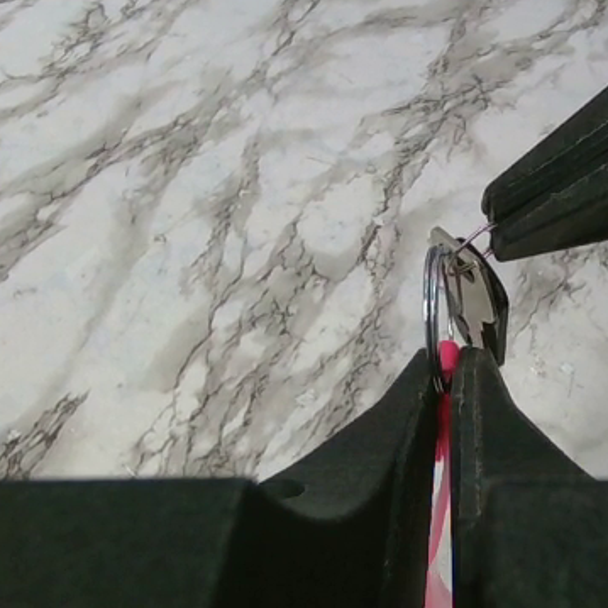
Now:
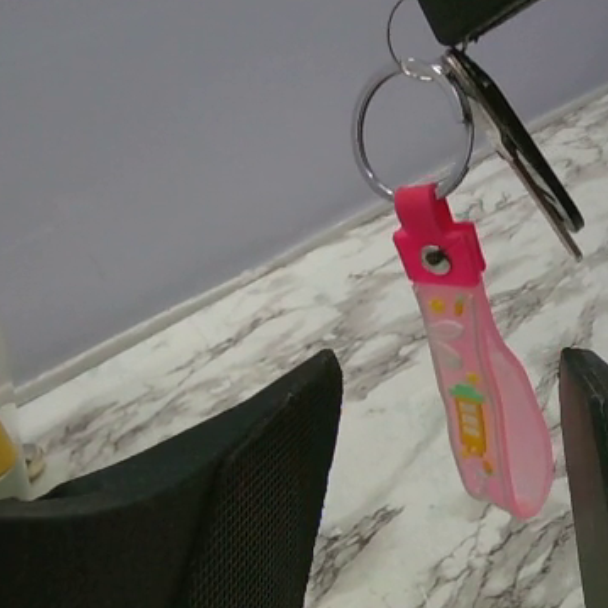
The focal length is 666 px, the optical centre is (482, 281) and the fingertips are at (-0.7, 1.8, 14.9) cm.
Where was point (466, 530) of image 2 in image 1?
[162, 402]
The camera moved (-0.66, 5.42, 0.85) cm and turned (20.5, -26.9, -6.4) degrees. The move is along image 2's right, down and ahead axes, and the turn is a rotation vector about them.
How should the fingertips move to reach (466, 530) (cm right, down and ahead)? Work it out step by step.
In image 1: (162, 402)
Lens distortion: small
Corrected for the turn = (162, 402) rotated by (-20.5, 26.9, 6.4) degrees = (457, 629)
Shift in y = 629 - 530 = 99 px
Pixels from centre = 629 - 281 = 348 px
Depth = (focal length * move down - pixels from centre * move ahead) / shift = (666 * 5.42 - 348 * 0.85) / 99 = (3609.72 - 295.8) / 99 = 3313.92 / 99 = 33.5 cm
Right of the camera = (x - centre x) * depth / focal length = (466 - 482) * 33.5 / 666 = -0.8 cm
Down from the camera = (y - centre y) * depth / focal length = (530 - 281) * 33.5 / 666 = 12.5 cm
From the fingertips = (right, down, depth) - fingertips = (-0.8, 12.5, 33.5) - (-0.7, 1.8, 14.9) = (-0.1, 10.7, 18.6) cm
Would the fingertips close on that exact spot? no
